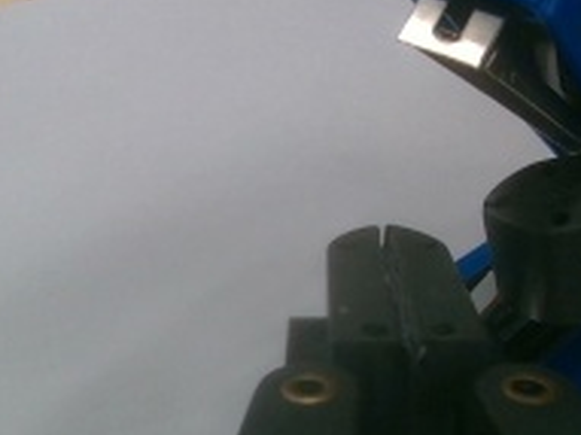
What's the depth to the surface at 111,83? Report lengths in metres. From where the picture was taken, the surface at 111,83 is about 0.229 meters away.
which is deeper the surface at 7,101 or the surface at 260,287 Between the surface at 7,101 and the surface at 260,287, the more distant from the lens is the surface at 7,101.
i need the depth for the surface at 406,95
Report lengths in metres. Along the camera's viewing axis, the surface at 406,95 is 0.236 meters out.
need distance the surface at 260,287 to the surface at 360,107
Report lengths in metres. A string stretched from the surface at 260,287 to the surface at 360,107 would measure 0.087 meters.
Camera-to-surface at 235,144 range? Report lengths in metres. Relative to the camera, the surface at 235,144 sits at a depth of 0.209 meters.
Compare the depth of the surface at 360,107 and the surface at 247,284; which is closer to the camera? In the depth comparison of the surface at 360,107 and the surface at 247,284, the closer one is the surface at 247,284.
